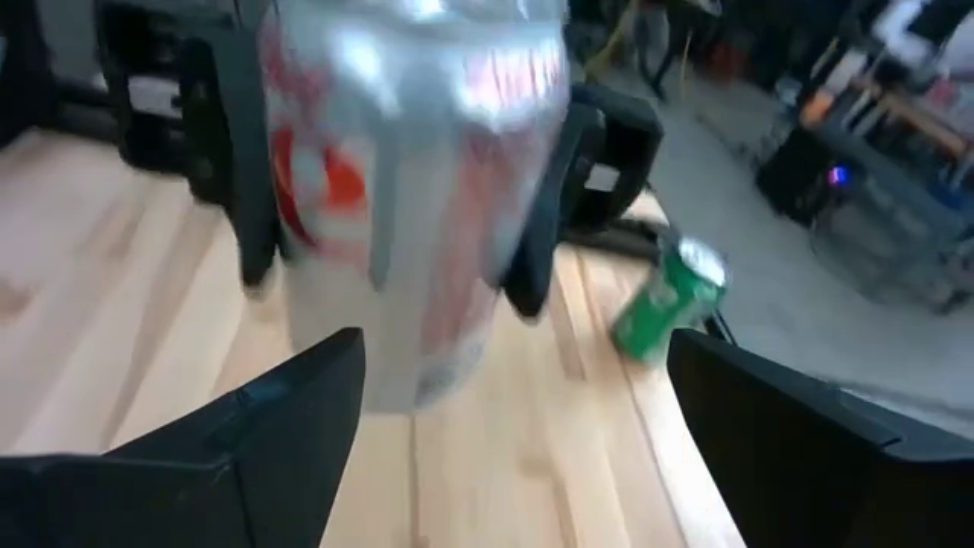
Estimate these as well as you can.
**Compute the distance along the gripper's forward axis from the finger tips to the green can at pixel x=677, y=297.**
31.2 cm

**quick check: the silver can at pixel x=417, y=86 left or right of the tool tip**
Left

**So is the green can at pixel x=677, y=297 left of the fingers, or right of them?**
Right

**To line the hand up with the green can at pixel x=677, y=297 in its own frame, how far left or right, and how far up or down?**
Right: 16.3 cm / down: 12.3 cm

